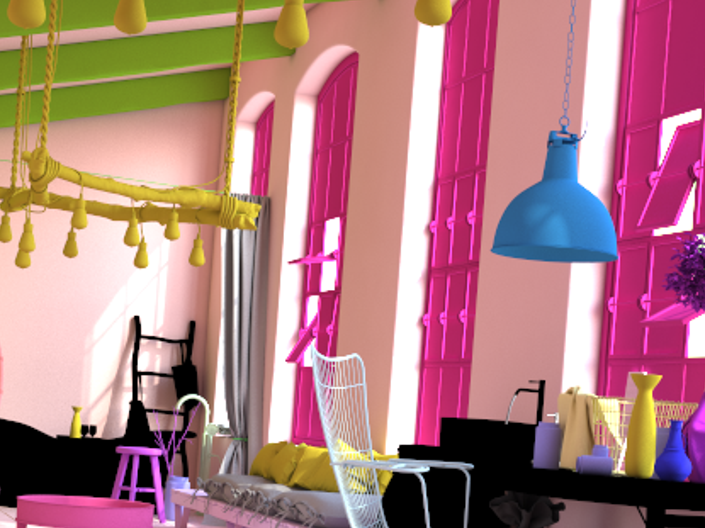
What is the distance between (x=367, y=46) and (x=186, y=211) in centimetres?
193

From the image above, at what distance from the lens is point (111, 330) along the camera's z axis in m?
13.9

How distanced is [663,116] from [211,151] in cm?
763

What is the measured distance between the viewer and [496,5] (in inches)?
364

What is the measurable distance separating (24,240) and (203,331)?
5.25 metres

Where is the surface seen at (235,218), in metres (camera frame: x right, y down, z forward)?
(-0.73, -0.28, 9.48)

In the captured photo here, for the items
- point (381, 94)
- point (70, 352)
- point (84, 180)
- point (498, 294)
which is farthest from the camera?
point (70, 352)

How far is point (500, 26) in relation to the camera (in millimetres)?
8619

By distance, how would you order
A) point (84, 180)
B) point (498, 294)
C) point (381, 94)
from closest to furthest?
point (498, 294)
point (84, 180)
point (381, 94)

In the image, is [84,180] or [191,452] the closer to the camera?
[84,180]

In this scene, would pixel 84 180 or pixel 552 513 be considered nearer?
pixel 552 513

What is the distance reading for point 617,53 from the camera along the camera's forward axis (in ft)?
25.1

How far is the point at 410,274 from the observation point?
31.9ft

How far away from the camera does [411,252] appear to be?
383 inches

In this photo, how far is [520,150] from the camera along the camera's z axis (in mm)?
8187

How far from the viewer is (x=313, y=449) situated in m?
9.63

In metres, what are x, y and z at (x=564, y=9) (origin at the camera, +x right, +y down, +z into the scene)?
(1.08, -1.29, 7.88)

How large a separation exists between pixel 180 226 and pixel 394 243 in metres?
4.78

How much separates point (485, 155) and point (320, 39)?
3.00 meters

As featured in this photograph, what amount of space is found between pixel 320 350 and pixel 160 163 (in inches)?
131

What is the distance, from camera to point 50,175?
29.0 feet

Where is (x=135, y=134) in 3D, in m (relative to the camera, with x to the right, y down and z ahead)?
(-2.01, -1.18, 14.11)
